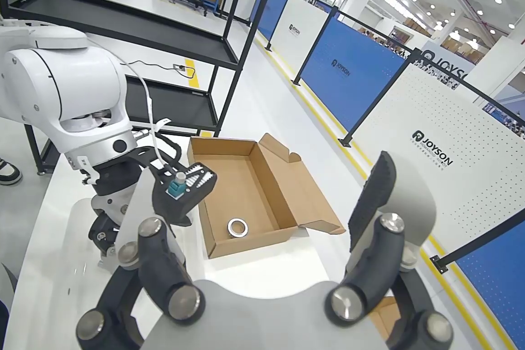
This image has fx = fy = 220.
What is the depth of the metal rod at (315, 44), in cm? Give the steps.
Actual size ≈ 100.1 cm
Edge pixels: (295, 83), (336, 6)
Apparent size = sqrt((336 - 295)^2 + (83 - 6)^2) = 87 px
Depth = focal length * actual size / apparent size = 220 * 100.1 / 87 = 253.1 cm
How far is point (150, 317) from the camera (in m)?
0.342
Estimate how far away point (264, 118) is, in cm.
189.1
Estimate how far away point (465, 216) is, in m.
1.469
